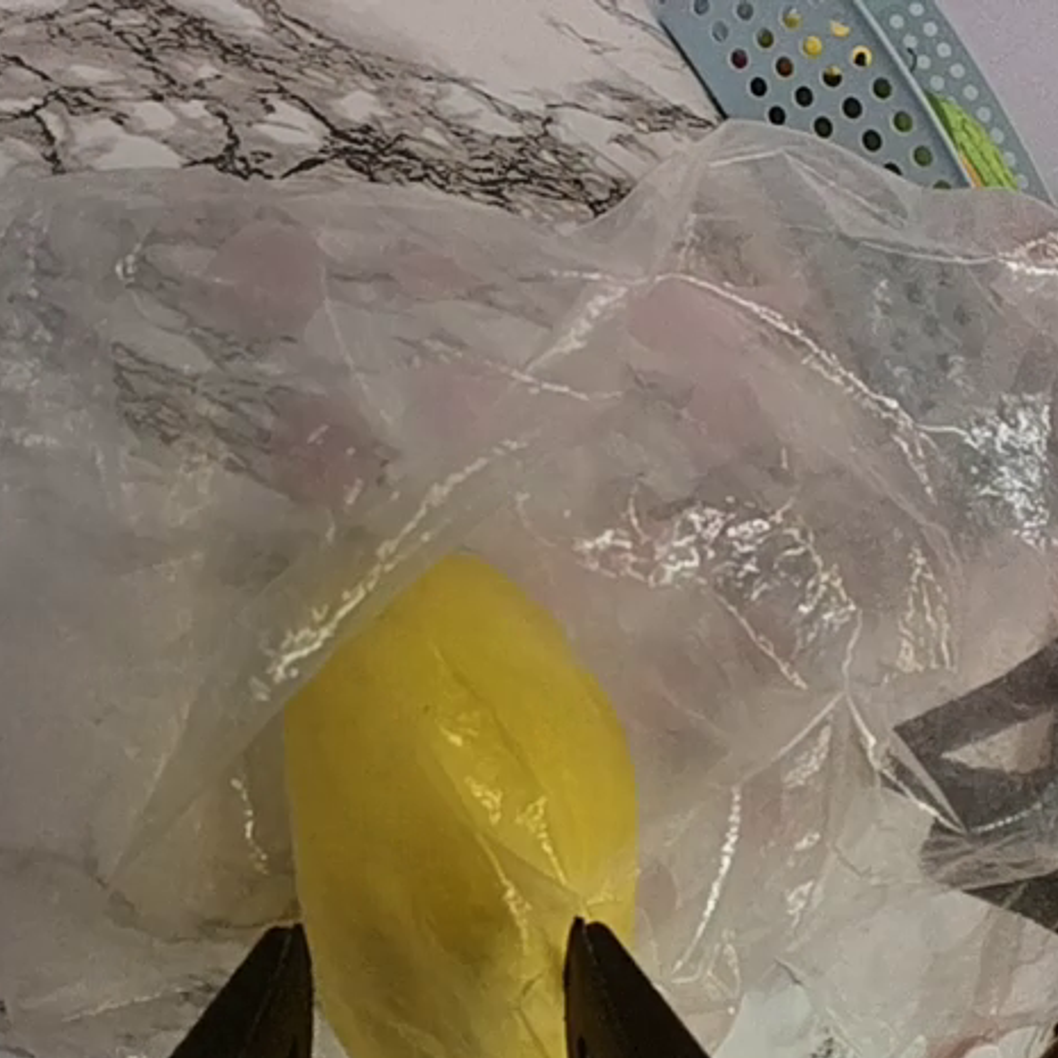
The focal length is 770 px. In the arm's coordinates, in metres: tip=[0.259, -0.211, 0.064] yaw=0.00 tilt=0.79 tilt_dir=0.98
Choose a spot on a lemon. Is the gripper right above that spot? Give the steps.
Lemon: at (458, 767)
Going straight down, the gripper lands at: (431, 957)
Offset right in the picture: about 0.005 m
Offset up in the picture: about 0.026 m
Picture right, in the arm's axes = (cos(yaw), sin(yaw)) = (cos(0.00), sin(0.00)) = (1.000, 0.000)
Picture up, in the arm's axes = (-sin(yaw), cos(yaw)) = (0.000, 1.000)
Move = offset right * picture right + offset up * picture up = 0.005 * (1.000, 0.000) + 0.026 * (0.000, 1.000) = (0.005, 0.026) m
Target = tip + move = (0.259, -0.211) + (0.005, 0.026) = (0.264, -0.185) m
Length of the move = sqrt(0.005^2 + 0.026^2) = 0.026 m
Lined up (within 0.02 m)? 0.026 >= 0.02, so no
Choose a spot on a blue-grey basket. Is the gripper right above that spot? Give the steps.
Blue-grey basket: at (842, 69)
Going straight down, the gripper lands at: (431, 957)
Offset right in the picture: about 0.176 m
Offset up in the picture: about 0.257 m
Picture right, in the arm's axes = (cos(yaw), sin(yaw)) = (cos(0.00), sin(0.00)) = (1.000, 0.000)
Picture up, in the arm's axes = (-sin(yaw), cos(yaw)) = (0.000, 1.000)
Move = offset right * picture right + offset up * picture up = 0.176 * (1.000, 0.000) + 0.257 * (0.000, 1.000) = (0.176, 0.257) m
Target = tip + move = (0.259, -0.211) + (0.176, 0.257) = (0.435, 0.046) m
Length of the move = sqrt(0.176^2 + 0.257^2) = 0.311 m
Lined up (within 0.02 m)? 0.311 >= 0.02, so no
